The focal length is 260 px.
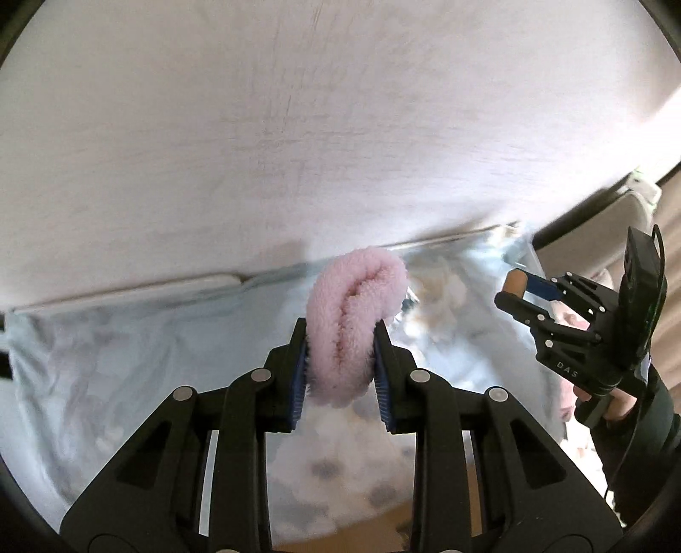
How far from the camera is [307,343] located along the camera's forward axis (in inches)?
4.18

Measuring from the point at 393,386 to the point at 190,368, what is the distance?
0.663ft

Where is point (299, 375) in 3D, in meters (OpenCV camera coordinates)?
(-0.014, 0.034, 0.087)

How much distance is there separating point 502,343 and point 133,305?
1.231 ft

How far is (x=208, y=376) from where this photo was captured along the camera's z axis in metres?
0.20

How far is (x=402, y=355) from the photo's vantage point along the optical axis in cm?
9.4

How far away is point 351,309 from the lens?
0.11m

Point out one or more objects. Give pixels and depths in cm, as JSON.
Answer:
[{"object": "fluffy pink rolled towel", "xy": [356, 315], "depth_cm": 11.2}]

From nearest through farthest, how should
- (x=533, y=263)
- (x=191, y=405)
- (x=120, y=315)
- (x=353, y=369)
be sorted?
(x=191, y=405) < (x=353, y=369) < (x=120, y=315) < (x=533, y=263)

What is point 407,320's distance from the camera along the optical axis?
243 mm

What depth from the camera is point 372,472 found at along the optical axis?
0.19 meters

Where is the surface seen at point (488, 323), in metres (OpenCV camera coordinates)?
(0.170, 0.051, 0.259)

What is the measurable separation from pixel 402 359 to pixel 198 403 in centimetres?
7.2

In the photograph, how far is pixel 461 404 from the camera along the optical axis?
0.07 metres

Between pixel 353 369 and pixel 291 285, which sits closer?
pixel 353 369

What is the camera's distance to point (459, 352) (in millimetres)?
242

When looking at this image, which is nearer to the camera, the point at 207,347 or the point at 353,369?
the point at 353,369

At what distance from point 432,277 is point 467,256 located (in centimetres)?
6.4
